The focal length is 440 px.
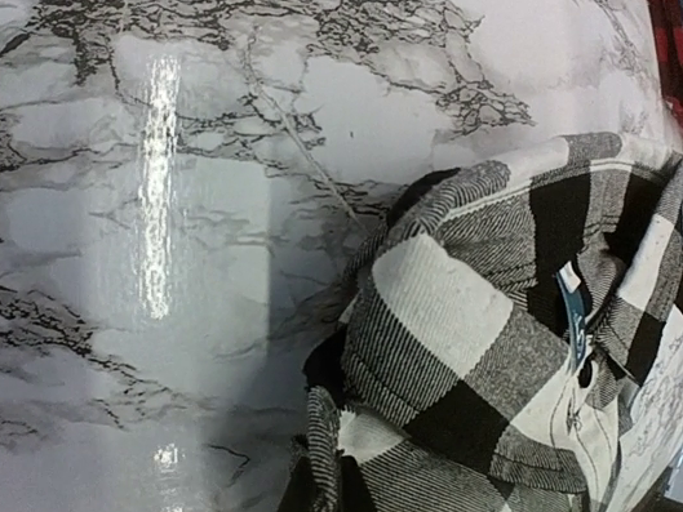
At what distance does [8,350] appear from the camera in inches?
3.47

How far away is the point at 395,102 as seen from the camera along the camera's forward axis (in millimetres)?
148

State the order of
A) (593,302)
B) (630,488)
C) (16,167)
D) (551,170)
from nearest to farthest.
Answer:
(16,167), (551,170), (593,302), (630,488)

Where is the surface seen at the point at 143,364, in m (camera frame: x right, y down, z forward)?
(-0.054, 0.030, 0.108)

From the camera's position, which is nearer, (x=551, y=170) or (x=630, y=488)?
(x=551, y=170)

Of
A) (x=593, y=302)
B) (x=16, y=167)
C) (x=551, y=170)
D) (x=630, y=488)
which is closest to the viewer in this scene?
(x=16, y=167)

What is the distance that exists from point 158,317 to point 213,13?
0.293 feet

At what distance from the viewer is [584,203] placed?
128 mm

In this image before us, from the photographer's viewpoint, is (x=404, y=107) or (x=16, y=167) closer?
(x=16, y=167)

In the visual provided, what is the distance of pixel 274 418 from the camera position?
0.429 feet

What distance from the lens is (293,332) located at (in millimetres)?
133

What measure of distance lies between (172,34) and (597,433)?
213 millimetres

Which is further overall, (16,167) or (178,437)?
(178,437)

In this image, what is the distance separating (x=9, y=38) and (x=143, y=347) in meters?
0.093

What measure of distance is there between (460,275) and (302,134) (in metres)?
0.067

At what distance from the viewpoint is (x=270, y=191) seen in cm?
12.5

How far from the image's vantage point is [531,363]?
0.357ft

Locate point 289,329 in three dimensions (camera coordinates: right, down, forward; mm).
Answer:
(-16, 23, 132)

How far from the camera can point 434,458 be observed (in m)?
0.107

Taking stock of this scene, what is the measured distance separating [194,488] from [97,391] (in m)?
0.044

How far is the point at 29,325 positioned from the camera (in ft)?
0.299

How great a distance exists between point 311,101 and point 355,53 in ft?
0.086

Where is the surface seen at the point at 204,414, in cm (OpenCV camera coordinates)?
(-4.0, 4.7, 11.9)
